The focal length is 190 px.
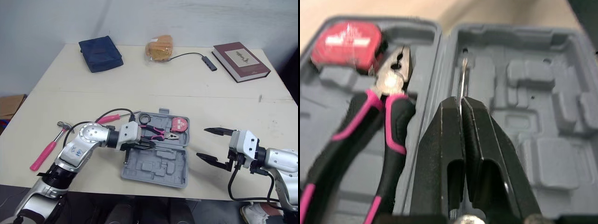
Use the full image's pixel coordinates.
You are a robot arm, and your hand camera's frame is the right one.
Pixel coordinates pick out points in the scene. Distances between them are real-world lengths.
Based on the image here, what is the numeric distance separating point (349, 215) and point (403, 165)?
0.139 ft

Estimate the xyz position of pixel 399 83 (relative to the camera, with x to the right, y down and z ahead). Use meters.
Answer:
(-0.039, -0.023, 0.149)

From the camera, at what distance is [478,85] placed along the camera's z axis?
0.146m

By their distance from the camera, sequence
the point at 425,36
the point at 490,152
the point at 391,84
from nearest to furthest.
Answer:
the point at 490,152 → the point at 391,84 → the point at 425,36

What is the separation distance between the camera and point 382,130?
0.137 m

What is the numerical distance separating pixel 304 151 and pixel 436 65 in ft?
0.390

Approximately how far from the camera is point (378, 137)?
0.134m

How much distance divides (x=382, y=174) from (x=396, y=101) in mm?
52

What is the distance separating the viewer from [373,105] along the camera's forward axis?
0.445 ft

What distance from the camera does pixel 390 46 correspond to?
0.185m

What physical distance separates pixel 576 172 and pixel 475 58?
113mm

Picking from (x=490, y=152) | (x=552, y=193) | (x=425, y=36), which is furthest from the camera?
(x=425, y=36)

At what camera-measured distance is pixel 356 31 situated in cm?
17.5

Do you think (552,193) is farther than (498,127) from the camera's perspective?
Yes

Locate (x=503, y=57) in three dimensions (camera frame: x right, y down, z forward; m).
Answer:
(0.050, -0.050, 0.170)

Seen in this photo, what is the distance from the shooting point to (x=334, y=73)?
15.5 centimetres

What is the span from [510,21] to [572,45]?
0.257 feet

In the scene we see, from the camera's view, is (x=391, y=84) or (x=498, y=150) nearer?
(x=498, y=150)

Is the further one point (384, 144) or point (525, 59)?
point (525, 59)

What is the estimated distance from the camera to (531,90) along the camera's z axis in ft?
0.484

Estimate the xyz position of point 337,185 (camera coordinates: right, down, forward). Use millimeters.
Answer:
(-71, 46, 117)

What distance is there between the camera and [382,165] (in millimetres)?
125

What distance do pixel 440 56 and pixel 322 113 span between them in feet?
0.357
